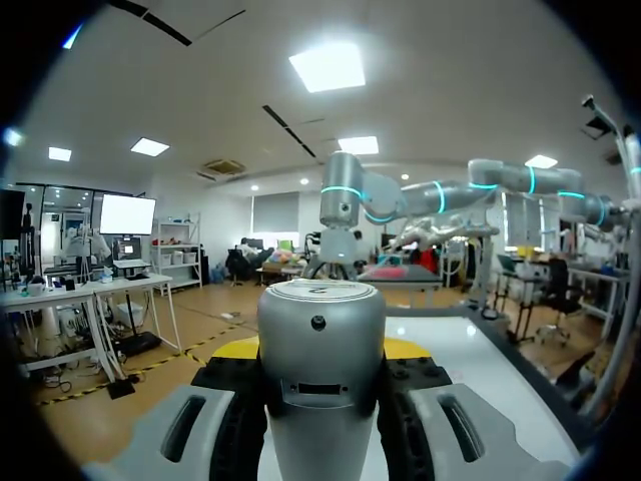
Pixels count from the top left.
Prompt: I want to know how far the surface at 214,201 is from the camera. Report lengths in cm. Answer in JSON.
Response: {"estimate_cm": 489.9}

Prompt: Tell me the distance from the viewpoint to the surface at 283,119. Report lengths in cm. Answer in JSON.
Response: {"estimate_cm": 234.8}

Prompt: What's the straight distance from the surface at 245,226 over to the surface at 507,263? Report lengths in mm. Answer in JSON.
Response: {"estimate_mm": 6045}

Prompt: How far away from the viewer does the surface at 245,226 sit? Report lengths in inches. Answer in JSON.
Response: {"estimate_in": 229.4}

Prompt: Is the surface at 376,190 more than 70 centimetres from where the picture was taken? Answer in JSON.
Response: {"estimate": false}

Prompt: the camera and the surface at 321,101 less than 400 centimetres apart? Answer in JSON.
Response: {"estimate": true}

